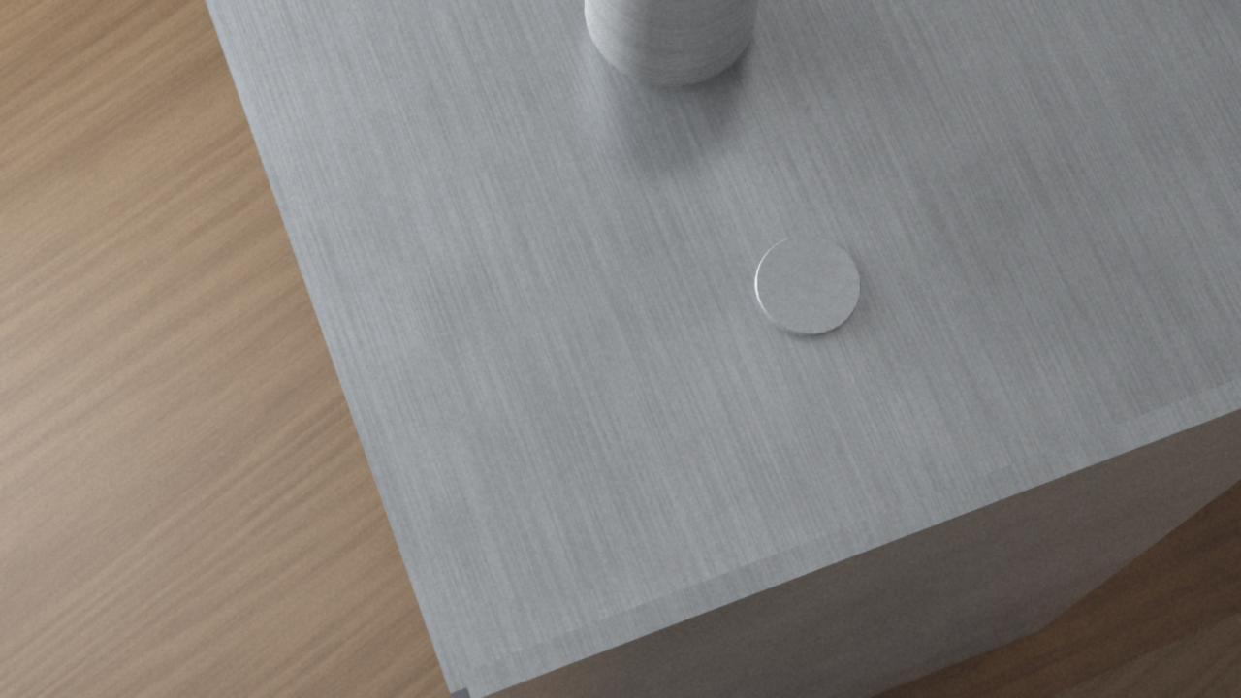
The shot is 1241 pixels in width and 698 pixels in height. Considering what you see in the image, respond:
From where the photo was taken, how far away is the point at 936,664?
0.70m

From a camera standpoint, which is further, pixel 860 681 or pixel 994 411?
pixel 860 681

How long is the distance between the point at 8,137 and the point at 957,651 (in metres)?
0.45

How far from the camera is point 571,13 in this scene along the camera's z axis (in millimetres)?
415

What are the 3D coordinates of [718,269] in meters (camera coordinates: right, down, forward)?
(0.021, -0.017, 0.396)

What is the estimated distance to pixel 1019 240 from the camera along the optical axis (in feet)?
1.31

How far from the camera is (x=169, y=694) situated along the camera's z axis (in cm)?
72.6

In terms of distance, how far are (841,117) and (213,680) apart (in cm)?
42.0

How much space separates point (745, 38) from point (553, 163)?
0.163ft

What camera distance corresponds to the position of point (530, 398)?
387 mm

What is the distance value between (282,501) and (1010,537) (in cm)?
38.4

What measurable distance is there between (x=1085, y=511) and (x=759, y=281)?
4.41 inches

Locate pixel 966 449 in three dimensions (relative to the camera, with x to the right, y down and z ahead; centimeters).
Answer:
(7.1, 2.1, 38.5)

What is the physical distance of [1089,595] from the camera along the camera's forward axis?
743mm

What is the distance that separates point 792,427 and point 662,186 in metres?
0.06

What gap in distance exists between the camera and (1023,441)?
1.265 feet

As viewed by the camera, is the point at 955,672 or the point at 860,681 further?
the point at 955,672

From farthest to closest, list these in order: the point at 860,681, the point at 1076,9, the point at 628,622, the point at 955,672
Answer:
the point at 955,672 > the point at 860,681 > the point at 1076,9 > the point at 628,622

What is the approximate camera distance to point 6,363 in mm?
767

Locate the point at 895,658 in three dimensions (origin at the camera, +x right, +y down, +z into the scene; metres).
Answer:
(0.091, 0.102, 0.619)

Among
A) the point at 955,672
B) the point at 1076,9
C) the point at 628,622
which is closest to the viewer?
the point at 628,622

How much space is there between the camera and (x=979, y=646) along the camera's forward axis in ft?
2.29
